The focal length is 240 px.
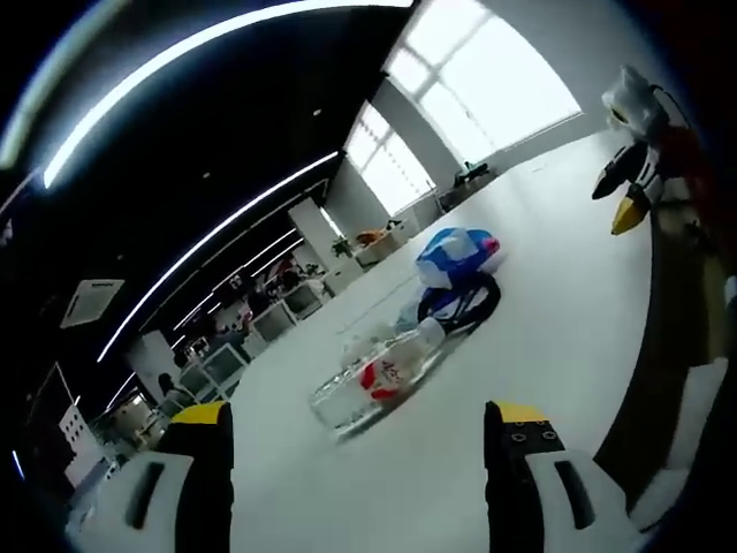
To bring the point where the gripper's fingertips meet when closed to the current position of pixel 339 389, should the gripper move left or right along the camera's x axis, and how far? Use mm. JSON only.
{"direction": "left", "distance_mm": 27}

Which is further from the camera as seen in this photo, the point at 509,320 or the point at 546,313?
the point at 509,320

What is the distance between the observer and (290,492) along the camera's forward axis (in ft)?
0.629

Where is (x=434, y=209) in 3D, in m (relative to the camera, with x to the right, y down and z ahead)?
(0.910, -1.076, 2.981)

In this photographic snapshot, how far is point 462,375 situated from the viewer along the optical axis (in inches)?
9.02

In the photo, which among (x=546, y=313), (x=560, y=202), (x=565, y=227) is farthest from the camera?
(x=560, y=202)

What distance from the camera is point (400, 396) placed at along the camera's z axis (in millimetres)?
260

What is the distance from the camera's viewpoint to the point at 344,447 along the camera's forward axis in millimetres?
230

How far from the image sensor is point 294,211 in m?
5.376

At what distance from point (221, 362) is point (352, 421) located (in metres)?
2.655

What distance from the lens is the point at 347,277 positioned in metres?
3.587

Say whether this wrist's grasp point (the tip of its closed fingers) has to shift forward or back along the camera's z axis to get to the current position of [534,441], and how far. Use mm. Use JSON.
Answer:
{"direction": "back", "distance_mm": 66}

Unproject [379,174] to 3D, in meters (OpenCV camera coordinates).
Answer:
(0.282, -2.351, 4.513)

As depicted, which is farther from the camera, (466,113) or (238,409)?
(466,113)

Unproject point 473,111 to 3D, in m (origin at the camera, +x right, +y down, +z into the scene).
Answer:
(1.233, -2.043, 1.991)

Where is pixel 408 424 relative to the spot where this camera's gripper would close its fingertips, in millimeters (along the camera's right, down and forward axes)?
(45, 81, 88)

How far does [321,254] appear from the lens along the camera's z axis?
18.077 feet

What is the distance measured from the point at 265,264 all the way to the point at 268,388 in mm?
5272

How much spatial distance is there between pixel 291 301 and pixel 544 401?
3.144m

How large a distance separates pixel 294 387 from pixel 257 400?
0.150 m

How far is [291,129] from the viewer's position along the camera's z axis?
3234 mm

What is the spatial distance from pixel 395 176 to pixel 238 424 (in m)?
4.492

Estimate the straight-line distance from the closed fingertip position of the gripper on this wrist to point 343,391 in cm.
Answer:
14.6

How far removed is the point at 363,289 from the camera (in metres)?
0.982

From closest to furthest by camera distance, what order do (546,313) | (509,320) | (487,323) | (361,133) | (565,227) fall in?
1. (546,313)
2. (509,320)
3. (487,323)
4. (565,227)
5. (361,133)

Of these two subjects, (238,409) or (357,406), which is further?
(238,409)

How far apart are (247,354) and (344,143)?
15.173 ft
